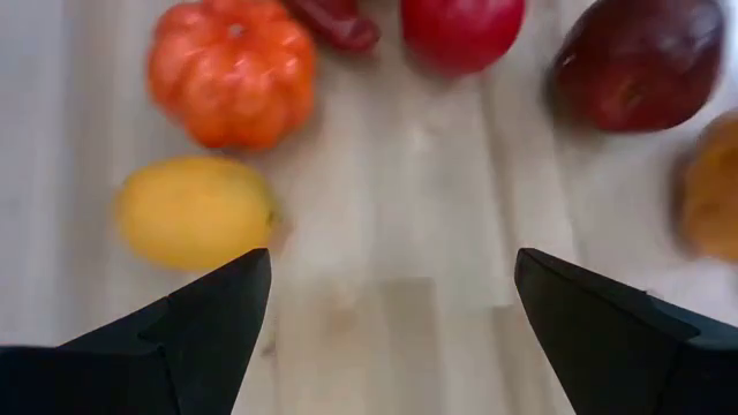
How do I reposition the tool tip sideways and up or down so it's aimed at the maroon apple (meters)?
0.12 to the right, then 0.06 up
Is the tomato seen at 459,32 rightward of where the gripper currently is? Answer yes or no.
yes
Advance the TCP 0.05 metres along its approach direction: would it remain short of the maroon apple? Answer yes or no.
yes
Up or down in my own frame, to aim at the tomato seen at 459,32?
up
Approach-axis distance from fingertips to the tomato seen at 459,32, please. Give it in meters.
0.11
